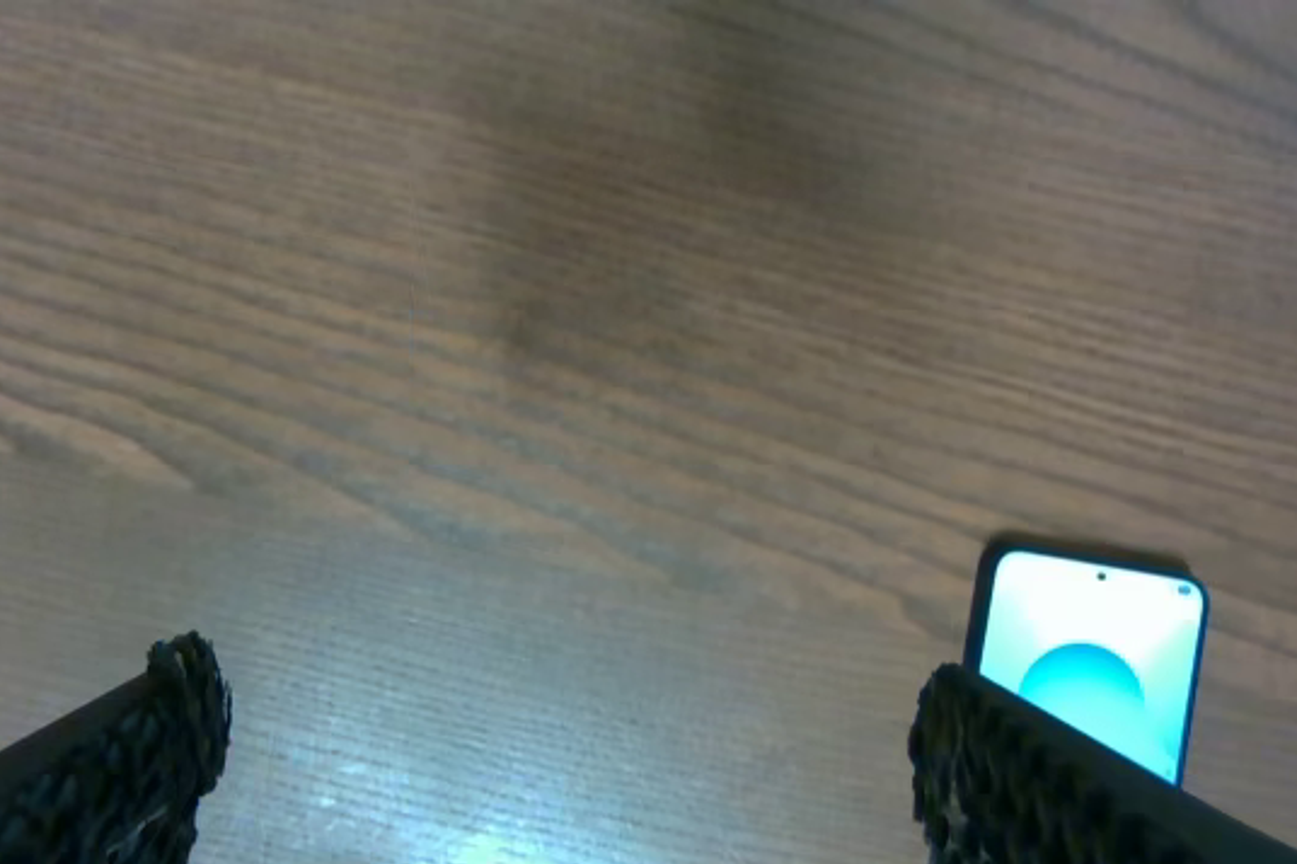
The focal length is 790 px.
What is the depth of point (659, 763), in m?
0.265
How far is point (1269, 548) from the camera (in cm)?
27.4
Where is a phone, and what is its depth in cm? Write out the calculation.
Pixel: (1087, 625)
Endpoints: (969, 634), (1196, 674)
Apparent span = sqrt((1196 - 969)**2 + (674 - 634)**2) = 230 px
Physical span ~ 7.7 cm
Depth = focal length * physical span / apparent span = 790 * 7.7 / 230 = 26.4 cm
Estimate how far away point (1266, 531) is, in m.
0.274
